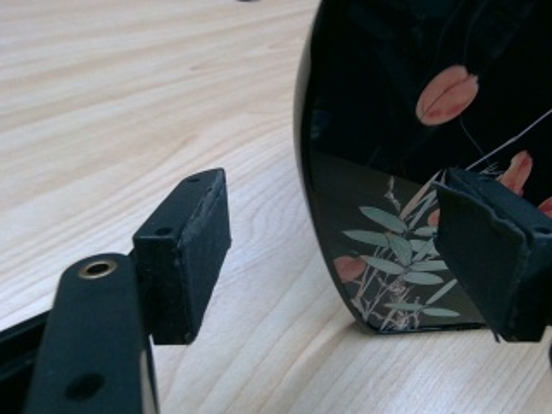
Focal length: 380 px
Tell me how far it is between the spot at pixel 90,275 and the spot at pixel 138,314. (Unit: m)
0.02 m

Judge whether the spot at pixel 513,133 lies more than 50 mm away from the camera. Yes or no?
yes

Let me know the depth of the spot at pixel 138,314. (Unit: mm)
63 mm

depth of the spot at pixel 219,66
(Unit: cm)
29 cm

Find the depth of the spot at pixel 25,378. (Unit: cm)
7 cm

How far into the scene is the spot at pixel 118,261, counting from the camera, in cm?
8 cm

